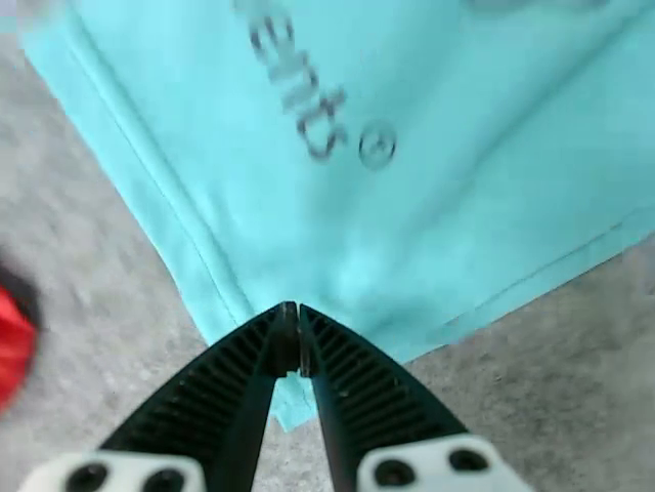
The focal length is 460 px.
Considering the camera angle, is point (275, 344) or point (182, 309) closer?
point (275, 344)

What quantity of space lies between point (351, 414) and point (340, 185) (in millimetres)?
95

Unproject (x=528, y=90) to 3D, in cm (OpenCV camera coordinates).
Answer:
(7.1, -4.9, 15.5)

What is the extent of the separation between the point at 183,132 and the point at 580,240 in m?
0.15

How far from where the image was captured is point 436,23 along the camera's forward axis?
0.501ft

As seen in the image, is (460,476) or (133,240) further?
(133,240)

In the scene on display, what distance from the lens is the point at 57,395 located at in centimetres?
19.3

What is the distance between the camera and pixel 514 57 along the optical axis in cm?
15.3

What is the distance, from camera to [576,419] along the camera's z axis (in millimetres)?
181

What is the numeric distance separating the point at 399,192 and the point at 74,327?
137 mm

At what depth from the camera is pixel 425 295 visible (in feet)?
0.57

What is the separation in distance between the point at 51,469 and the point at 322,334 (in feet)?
0.20

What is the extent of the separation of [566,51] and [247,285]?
136 millimetres

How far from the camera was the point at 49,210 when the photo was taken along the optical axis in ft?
0.57

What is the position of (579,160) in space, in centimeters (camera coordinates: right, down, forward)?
(9.1, -2.7, 16.0)

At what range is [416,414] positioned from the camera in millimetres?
86

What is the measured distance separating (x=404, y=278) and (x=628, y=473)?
12.2 centimetres

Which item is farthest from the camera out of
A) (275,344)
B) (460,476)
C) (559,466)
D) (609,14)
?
(559,466)

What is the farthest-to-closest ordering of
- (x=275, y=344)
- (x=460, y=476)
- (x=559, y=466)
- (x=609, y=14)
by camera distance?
1. (x=559, y=466)
2. (x=609, y=14)
3. (x=275, y=344)
4. (x=460, y=476)

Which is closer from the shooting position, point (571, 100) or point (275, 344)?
point (275, 344)

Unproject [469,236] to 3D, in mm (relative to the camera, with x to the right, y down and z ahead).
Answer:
(56, -1, 168)

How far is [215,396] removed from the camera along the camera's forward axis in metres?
0.09

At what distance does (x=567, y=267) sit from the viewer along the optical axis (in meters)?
0.17
